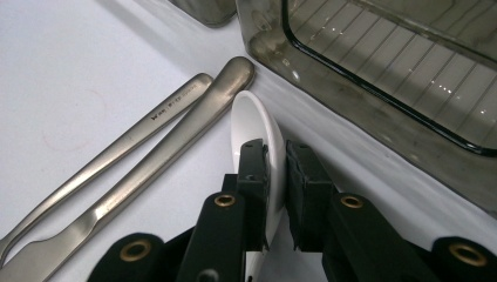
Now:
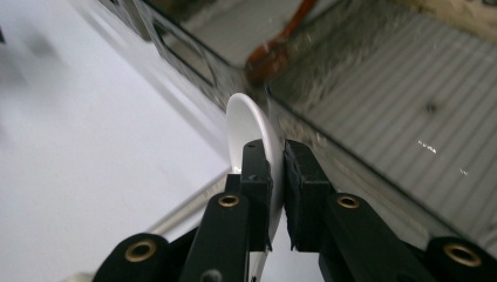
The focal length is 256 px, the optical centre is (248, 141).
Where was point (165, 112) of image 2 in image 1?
[101, 20]
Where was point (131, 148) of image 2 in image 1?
[56, 72]
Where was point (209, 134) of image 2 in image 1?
[160, 40]
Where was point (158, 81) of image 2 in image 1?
out of view
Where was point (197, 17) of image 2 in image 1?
out of view
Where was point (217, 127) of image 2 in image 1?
[171, 30]
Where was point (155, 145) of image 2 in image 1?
[87, 64]
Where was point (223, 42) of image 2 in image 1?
out of view
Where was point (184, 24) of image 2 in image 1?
out of view
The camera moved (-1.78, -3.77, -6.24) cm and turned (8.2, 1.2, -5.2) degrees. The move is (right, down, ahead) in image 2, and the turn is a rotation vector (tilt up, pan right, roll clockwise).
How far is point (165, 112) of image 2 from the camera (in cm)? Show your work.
In image 1: (101, 20)
Lens distortion: small
Without the rotation = (101, 20) rotated by (-8.2, -1.2, 5.2) degrees = (112, 49)
Parallax in y = 49 - 112 = -63 px
Pixels from centre = 49 - 141 = -92 px
Depth = (focal length · move down - pixels from centre · move ahead) / parallax = (256 · (-3.77) - (-92) · (-6.24)) / (-63) = (-965.12 - 574.08) / (-63) = -1539.2 / (-63) = 24.4 cm
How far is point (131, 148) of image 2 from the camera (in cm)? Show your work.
In image 1: (56, 72)
Lens distortion: small
Without the rotation = (56, 72) rotated by (-8.2, -1.2, 5.2) degrees = (59, 92)
Parallax in x = 59 - 131 = -72 px
Pixels from centre = 59 - 248 = -189 px
Depth = (focal length · move right - pixels from centre · move ahead) / parallax = (256 · (-1.78) - (-189) · (-6.24)) / (-72) = (-455.68 - 1179.36) / (-72) = -1635.04 / (-72) = 22.7 cm
